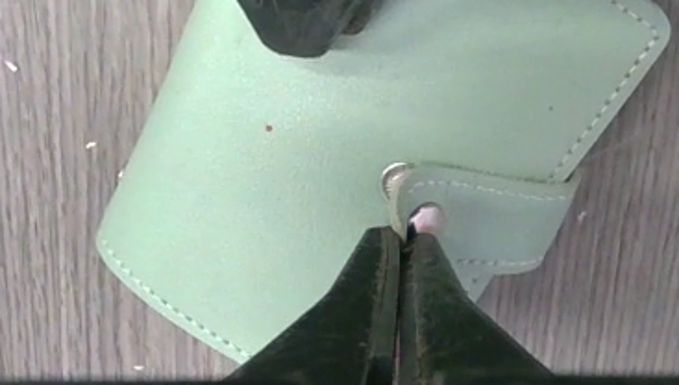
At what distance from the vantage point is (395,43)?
143mm

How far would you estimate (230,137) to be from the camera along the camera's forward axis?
6.09 inches

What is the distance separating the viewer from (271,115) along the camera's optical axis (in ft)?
0.498

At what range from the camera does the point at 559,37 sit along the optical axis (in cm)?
13.8

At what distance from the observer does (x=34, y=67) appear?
0.581 ft

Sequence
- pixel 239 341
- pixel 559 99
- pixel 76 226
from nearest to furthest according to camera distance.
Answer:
pixel 559 99, pixel 239 341, pixel 76 226

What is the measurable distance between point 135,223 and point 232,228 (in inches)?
0.84

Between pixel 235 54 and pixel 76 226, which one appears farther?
pixel 76 226

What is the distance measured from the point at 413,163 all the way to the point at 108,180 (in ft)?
0.242

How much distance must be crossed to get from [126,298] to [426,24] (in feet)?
0.330

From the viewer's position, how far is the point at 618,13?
5.36 inches

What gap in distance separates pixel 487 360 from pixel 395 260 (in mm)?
42

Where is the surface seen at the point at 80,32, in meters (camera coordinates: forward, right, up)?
(0.173, -0.054, 0.034)

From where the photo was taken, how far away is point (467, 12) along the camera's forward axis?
139mm

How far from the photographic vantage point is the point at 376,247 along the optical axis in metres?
0.132

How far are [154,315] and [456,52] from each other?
0.326ft

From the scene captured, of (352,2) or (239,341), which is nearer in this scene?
(352,2)

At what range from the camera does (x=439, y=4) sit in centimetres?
13.9

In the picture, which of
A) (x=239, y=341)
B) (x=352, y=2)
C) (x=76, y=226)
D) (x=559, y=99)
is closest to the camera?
(x=352, y=2)

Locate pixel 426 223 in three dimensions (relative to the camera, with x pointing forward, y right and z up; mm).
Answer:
(150, 17, -6)

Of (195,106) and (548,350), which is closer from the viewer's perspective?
(195,106)

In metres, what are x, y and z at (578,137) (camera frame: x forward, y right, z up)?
(0.146, 0.045, 0.010)

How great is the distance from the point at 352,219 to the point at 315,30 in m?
0.041
